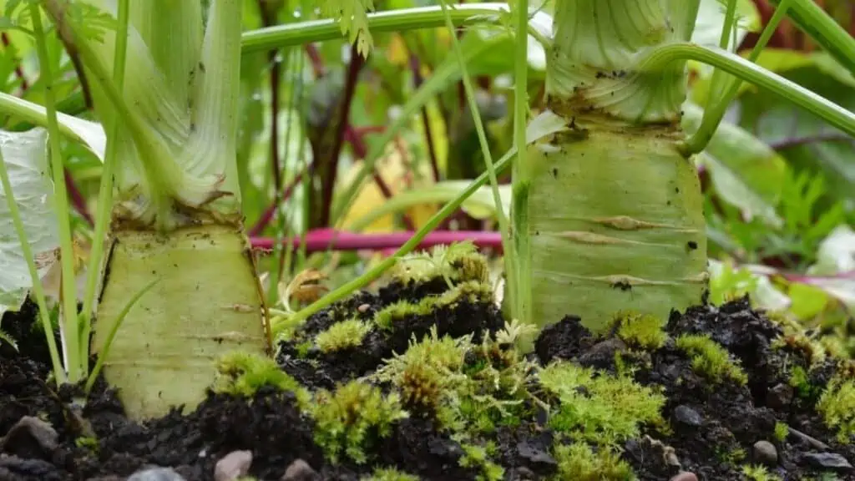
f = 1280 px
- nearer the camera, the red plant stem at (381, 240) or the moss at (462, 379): moss
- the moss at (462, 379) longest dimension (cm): 4.3
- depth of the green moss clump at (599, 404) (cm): 36.3
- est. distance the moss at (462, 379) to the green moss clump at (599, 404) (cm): 4.0
